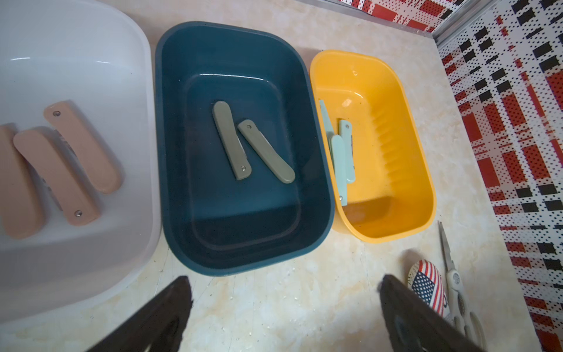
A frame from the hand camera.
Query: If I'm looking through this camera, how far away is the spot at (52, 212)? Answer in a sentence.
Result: The estimated depth of the spot at (52, 212) from the camera is 186 millimetres.
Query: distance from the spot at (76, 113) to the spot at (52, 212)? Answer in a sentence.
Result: In the real scene, the spot at (76, 113) and the spot at (52, 212) are separated by 95 millimetres, point to point.
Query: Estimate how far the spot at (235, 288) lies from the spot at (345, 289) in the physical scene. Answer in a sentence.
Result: The spot at (345, 289) and the spot at (235, 288) sit about 146 millimetres from each other.
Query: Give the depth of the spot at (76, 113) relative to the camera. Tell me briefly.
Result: The spot at (76, 113) sits 207 millimetres from the camera.
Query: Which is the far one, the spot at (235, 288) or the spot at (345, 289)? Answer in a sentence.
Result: Comparing how far the spot at (235, 288) and the spot at (345, 289) are from the camera, the farther is the spot at (345, 289).
